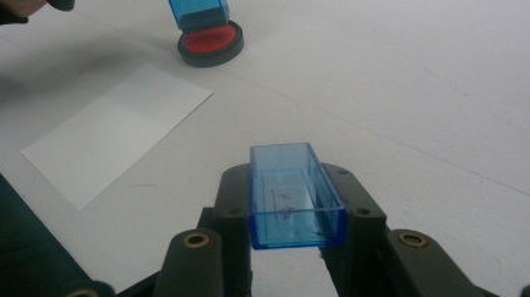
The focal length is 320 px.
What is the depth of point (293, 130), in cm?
24.5
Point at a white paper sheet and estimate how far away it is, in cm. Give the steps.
Location: (85, 153)
Endpoints: (50, 181), (170, 75)
Size in pixels = √((170 - 50)² + (181 - 75)²) = 160 px
Real size ≈ 14.5 cm
Distance from the camera = focal length · real size / size in pixels = 320 · 14.5 / 160 = 29.0 cm
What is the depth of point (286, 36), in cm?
32.3
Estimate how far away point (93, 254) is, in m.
0.208
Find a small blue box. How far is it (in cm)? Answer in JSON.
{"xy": [298, 215], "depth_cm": 7.9}
